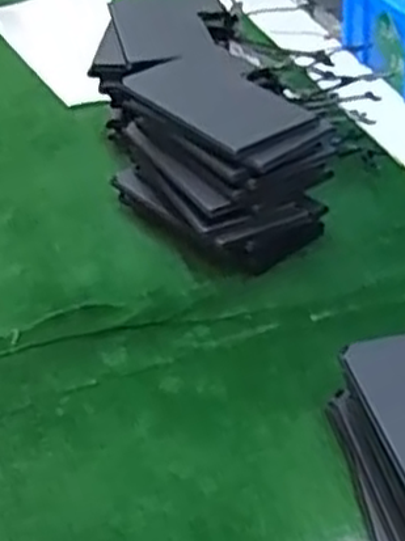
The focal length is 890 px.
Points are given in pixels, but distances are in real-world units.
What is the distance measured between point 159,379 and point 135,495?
0.06 meters

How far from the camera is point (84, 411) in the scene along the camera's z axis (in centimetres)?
34.9

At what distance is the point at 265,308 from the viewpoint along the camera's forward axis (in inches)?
15.43

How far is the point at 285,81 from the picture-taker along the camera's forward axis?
1.399 ft

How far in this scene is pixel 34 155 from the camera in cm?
51.0

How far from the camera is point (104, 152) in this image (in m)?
0.51

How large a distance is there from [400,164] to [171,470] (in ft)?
0.75

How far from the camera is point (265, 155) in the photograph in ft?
1.20

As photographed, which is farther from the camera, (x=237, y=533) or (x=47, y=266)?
(x=47, y=266)

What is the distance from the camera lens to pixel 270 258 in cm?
41.5

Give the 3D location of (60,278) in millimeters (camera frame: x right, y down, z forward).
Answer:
(-67, 4, 415)

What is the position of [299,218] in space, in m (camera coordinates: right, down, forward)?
(0.042, -0.023, 0.393)

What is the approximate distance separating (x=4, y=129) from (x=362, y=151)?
212 mm

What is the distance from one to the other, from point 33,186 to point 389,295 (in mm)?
203

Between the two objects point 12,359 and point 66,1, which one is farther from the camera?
point 66,1

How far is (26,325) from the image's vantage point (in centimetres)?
38.7

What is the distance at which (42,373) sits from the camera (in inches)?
14.37

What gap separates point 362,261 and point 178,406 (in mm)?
122

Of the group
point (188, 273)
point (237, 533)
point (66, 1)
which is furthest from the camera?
point (66, 1)

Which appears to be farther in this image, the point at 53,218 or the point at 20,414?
the point at 53,218

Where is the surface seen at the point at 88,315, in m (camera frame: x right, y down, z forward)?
(-0.050, 0.019, 0.385)

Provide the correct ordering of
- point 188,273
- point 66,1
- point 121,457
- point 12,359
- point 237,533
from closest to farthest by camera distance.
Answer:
point 237,533 < point 121,457 < point 12,359 < point 188,273 < point 66,1

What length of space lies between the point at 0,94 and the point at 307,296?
0.27m
